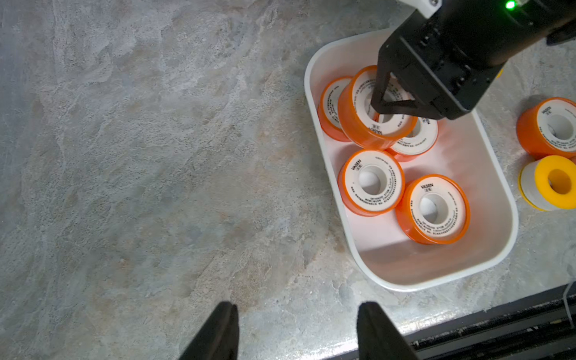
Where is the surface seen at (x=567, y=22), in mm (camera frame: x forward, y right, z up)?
(121, 141, 74)

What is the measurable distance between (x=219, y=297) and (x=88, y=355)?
14.0 centimetres

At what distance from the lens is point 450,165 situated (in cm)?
30.0

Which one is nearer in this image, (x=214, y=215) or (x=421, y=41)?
(x=421, y=41)

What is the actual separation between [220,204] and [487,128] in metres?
0.34

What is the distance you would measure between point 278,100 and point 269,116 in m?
0.02

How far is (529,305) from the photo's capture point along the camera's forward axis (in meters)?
0.29

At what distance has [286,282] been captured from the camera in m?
0.29

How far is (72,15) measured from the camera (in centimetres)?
36.5

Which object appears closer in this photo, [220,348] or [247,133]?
[220,348]

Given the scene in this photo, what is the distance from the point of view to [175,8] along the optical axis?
363 mm

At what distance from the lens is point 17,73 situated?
351mm

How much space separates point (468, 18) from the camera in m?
0.14

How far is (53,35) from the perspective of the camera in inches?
14.16

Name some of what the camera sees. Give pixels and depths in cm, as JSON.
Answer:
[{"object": "white storage box", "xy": [495, 250], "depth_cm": 24.0}]

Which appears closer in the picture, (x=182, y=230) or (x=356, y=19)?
(x=182, y=230)

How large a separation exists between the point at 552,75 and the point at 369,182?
29.5 cm

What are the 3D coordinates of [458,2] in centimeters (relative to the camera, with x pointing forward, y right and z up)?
(13.9, 9.7, 9.4)
